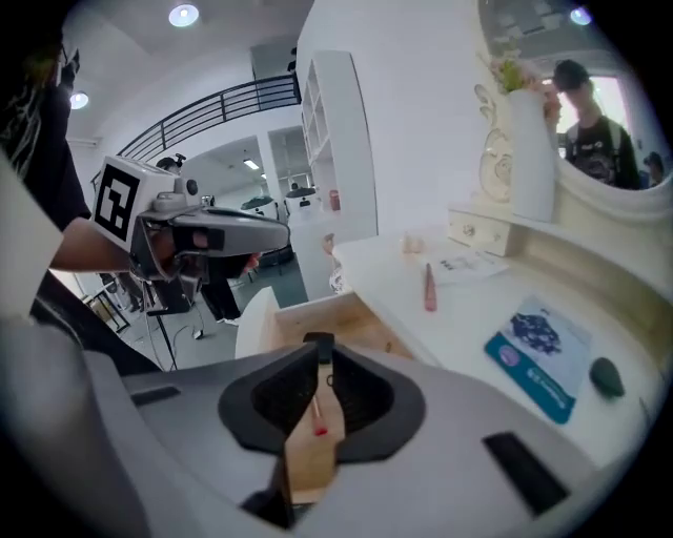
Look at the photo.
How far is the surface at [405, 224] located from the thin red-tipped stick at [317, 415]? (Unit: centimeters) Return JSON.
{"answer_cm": 83.6}
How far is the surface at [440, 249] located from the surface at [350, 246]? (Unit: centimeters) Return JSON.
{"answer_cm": 22.7}
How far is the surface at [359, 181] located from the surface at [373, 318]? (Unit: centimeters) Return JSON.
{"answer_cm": 87.3}
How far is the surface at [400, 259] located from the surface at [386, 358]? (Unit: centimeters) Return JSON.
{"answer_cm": 27.0}
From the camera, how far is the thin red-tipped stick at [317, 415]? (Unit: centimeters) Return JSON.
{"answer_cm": 19.8}
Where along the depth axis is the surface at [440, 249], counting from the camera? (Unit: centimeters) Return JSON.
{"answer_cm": 30.9}
